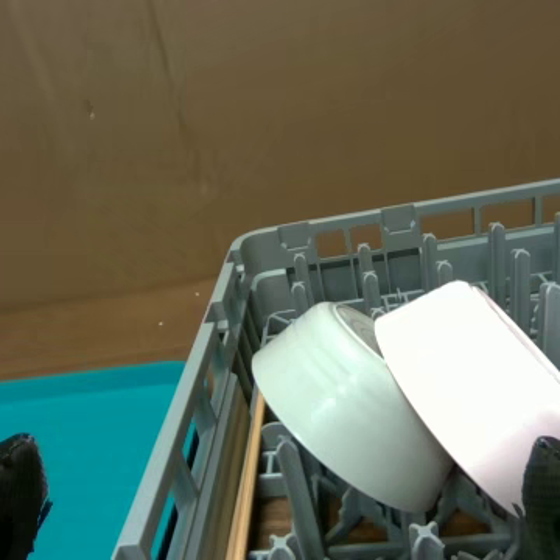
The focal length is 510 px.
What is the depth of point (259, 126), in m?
0.56
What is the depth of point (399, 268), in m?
0.47
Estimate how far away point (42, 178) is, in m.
0.61
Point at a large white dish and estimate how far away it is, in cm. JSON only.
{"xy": [336, 402], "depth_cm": 22.1}
